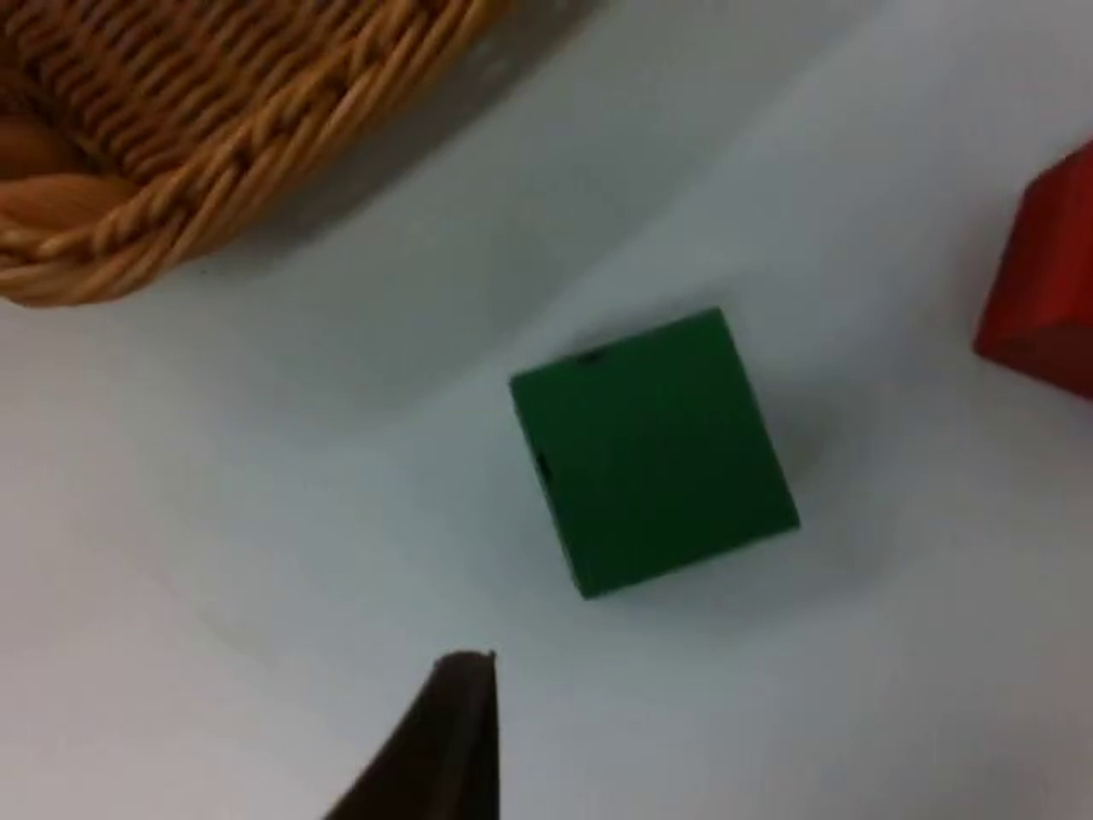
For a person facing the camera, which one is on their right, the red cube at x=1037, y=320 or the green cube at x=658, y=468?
The green cube.
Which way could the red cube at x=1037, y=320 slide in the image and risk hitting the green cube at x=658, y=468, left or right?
Left.
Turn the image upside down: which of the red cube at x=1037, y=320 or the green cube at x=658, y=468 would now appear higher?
The green cube.
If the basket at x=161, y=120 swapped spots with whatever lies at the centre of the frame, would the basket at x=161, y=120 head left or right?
Right.
